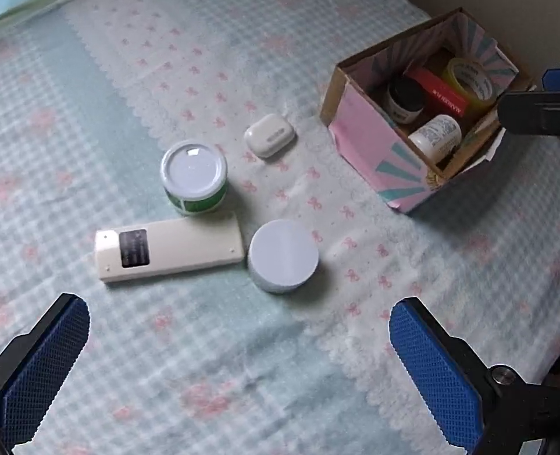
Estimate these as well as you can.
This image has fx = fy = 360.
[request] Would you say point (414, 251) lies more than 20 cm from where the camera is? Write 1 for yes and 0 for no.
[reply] 1
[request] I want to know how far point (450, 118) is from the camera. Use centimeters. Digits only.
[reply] 43.3
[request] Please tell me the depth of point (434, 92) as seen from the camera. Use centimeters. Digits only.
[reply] 45.5
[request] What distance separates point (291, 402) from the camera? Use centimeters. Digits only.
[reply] 35.3
